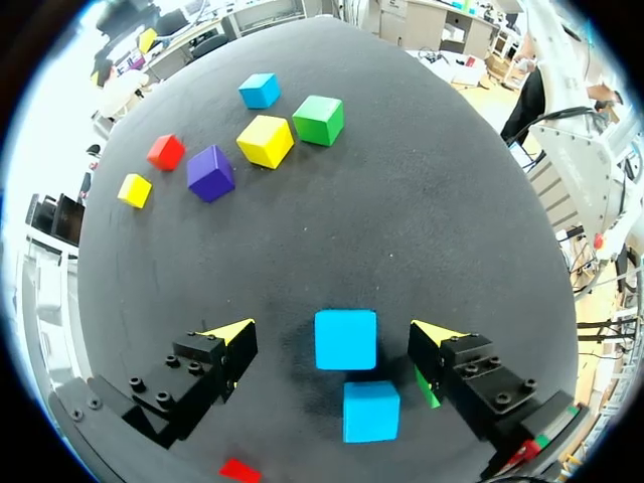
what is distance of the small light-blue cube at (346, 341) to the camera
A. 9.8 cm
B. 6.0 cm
A.
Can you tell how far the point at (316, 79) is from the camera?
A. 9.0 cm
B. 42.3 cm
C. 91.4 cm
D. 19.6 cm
D.
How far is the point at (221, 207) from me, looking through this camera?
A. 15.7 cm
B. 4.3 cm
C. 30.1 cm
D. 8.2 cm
A.
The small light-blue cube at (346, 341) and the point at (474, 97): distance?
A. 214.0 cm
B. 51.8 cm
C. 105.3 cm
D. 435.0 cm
A.
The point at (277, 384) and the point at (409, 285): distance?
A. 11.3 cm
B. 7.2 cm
A.
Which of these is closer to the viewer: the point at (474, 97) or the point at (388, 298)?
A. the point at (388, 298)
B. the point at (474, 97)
A.
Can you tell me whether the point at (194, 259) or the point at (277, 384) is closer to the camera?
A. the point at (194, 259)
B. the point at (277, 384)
B.
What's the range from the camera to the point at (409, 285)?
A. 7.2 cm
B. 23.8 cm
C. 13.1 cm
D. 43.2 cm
C.
